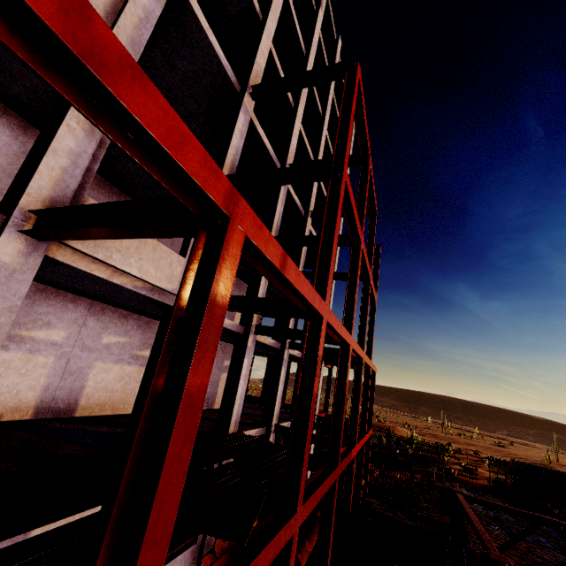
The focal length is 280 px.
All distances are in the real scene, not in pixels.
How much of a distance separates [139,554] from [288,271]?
10.8 ft

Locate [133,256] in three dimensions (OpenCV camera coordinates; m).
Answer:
(-3.38, -0.61, 6.43)

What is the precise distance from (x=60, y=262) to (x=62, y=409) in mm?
6275

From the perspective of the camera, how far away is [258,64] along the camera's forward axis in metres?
10.8

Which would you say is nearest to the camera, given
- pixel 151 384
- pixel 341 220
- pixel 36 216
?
pixel 151 384

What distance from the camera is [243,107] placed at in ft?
32.9

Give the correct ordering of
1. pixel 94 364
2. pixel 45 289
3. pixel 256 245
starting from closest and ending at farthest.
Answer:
pixel 256 245 → pixel 45 289 → pixel 94 364

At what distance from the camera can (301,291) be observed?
4.86m

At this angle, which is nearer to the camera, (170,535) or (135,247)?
(170,535)

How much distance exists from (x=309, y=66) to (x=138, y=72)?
18.2 meters

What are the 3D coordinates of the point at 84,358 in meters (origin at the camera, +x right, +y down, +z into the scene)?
(-6.61, 2.52, 9.42)

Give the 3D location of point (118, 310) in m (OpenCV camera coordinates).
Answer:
(-6.08, 1.03, 10.48)

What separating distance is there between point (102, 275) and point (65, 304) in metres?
4.25

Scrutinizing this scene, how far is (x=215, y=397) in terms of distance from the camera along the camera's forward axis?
1619 cm

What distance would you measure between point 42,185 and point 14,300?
1895mm

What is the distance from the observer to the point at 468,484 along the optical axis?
25.8 metres

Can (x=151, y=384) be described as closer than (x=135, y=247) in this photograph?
Yes

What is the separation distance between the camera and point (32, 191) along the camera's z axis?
4516 mm

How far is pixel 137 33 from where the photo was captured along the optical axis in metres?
6.09

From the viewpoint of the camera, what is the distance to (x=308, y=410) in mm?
5859

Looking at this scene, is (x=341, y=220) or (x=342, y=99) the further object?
(x=341, y=220)

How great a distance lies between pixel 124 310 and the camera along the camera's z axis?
10680 mm

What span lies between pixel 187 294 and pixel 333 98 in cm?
2505
